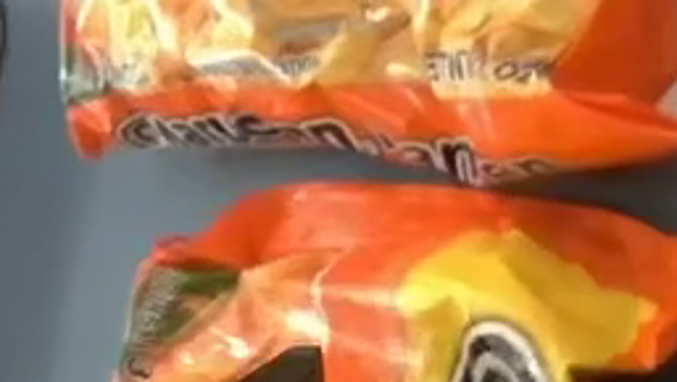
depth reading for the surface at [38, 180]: 0.238 m
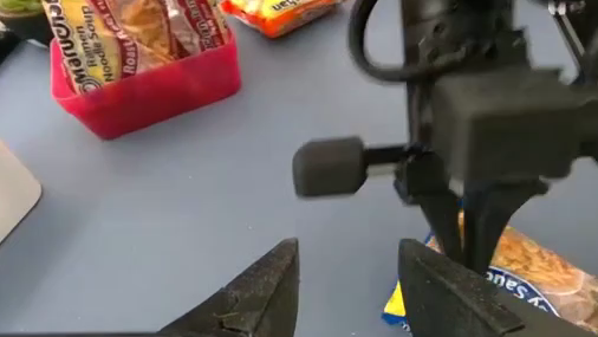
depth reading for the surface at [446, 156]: 0.150 m
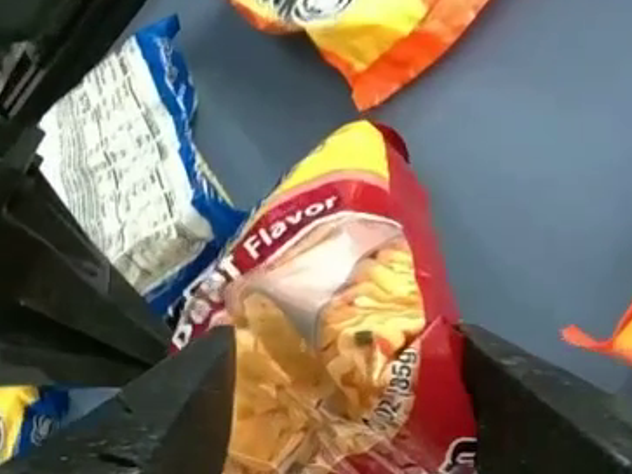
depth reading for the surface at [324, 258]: 0.113 m
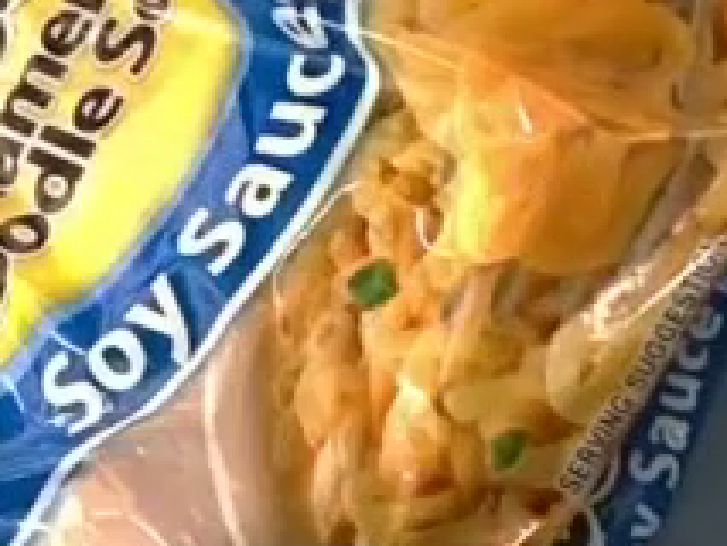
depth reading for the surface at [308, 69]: 0.115 m
